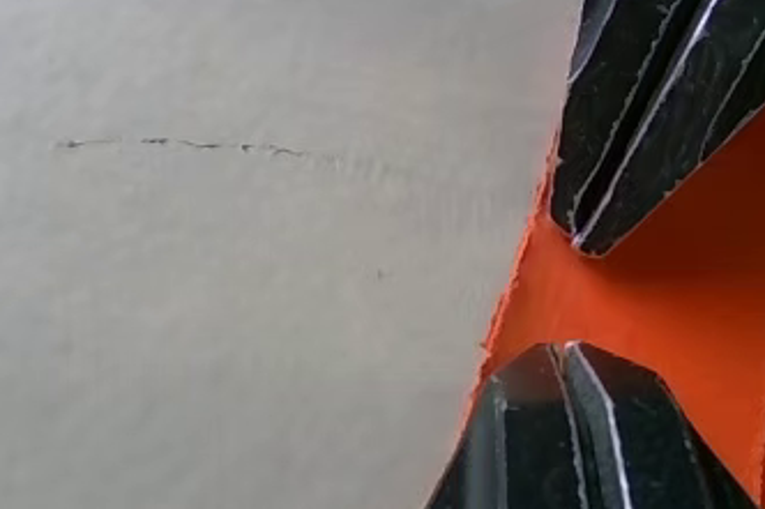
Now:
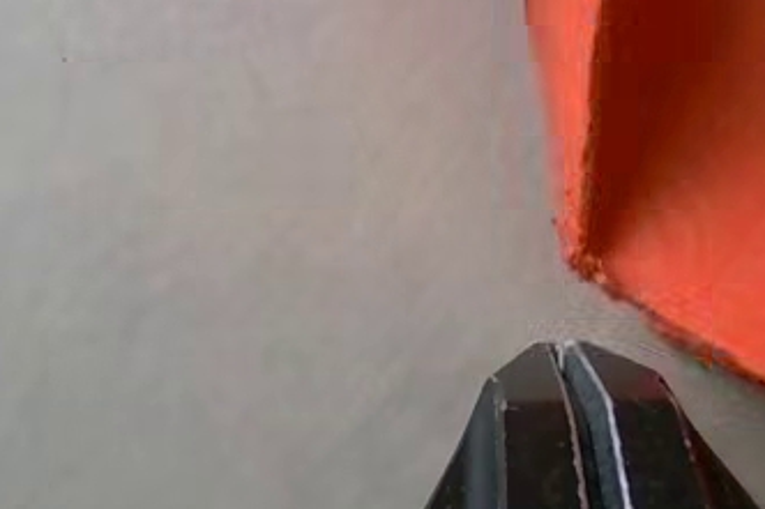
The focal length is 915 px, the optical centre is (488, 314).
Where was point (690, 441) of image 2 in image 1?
on the gripper
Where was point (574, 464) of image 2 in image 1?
on the gripper
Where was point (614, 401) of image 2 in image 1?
on the gripper
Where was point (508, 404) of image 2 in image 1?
on the gripper
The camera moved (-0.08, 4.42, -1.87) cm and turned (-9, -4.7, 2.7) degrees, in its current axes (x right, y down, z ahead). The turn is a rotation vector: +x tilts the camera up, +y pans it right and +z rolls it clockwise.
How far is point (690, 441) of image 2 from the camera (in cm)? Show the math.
Match in image 1: it moves with the camera, so can't triangulate
Depth by eye ≈ 7.3 cm
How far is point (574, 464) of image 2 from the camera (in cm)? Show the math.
Match in image 1: it moves with the camera, so can't triangulate
Depth by eye ≈ 7.0 cm
